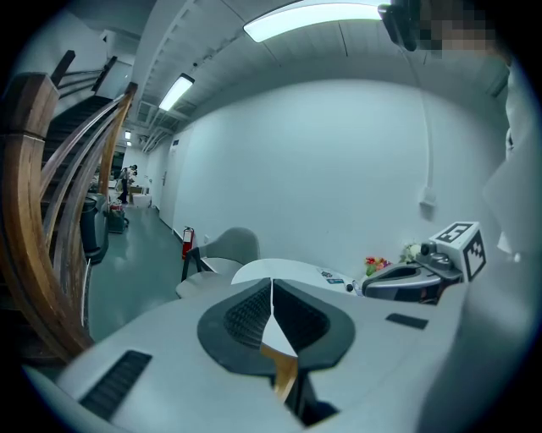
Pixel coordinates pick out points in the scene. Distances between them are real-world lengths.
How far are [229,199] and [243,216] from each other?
0.255 m

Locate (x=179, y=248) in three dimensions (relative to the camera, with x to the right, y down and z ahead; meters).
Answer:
(-1.444, 0.523, 1.771)

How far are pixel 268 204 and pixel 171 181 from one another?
2.365 metres

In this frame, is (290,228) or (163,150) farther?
(163,150)

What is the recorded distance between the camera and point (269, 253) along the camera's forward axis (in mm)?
958

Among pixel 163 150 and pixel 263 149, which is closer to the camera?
pixel 263 149

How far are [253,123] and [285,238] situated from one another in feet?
3.629

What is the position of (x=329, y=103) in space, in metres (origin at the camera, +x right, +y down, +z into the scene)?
(0.441, -0.832, 0.712)

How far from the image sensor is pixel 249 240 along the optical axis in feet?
3.078

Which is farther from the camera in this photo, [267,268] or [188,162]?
[188,162]

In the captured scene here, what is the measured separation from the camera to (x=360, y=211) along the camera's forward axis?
0.648 meters

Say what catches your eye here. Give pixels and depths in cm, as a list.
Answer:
- grey chair [234, 246]: 95.6 cm

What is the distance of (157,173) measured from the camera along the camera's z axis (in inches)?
111.75

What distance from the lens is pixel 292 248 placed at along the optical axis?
86.3 centimetres

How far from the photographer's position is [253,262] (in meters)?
0.622

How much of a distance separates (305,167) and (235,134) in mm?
905

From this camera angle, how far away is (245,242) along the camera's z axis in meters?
0.938

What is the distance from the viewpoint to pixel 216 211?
132.3 centimetres
